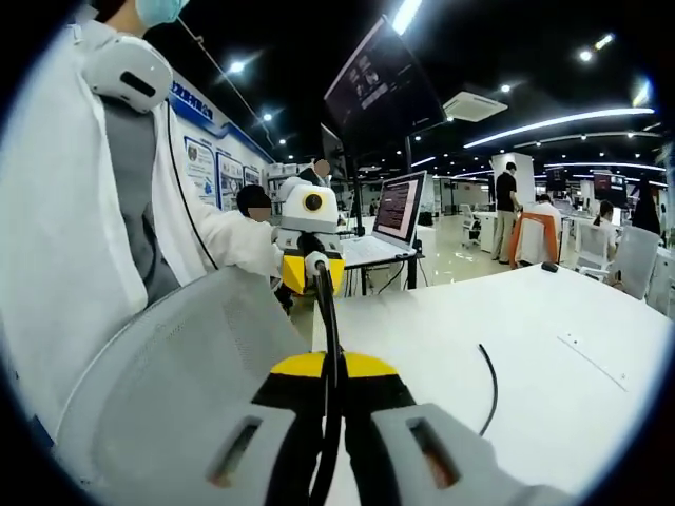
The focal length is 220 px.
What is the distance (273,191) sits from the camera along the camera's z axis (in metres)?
4.528

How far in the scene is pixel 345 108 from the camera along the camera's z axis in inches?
29.31

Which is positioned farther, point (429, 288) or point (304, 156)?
point (304, 156)

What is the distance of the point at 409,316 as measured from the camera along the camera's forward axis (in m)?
0.559

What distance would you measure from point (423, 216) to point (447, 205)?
0.759m

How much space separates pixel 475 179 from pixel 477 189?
25.6 centimetres

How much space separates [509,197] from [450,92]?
1762mm

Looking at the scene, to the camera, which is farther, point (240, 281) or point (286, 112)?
point (286, 112)

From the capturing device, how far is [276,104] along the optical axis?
9.174ft

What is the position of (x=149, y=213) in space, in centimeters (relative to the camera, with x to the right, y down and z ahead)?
(-26.4, -5.6, 22.4)

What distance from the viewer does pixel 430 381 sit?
12.73 inches

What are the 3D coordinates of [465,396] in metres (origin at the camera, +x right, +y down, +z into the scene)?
(0.210, 0.236, 0.265)

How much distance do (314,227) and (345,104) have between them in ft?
2.308

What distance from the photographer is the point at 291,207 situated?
0.286m

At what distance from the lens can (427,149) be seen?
14.942 ft

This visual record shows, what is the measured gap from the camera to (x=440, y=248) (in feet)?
13.899

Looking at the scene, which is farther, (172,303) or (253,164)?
(253,164)

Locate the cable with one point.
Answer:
(329,317)

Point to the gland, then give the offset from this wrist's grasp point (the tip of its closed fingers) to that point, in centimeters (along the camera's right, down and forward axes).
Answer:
(314,265), offset (-2.5, -5.2, 7.2)
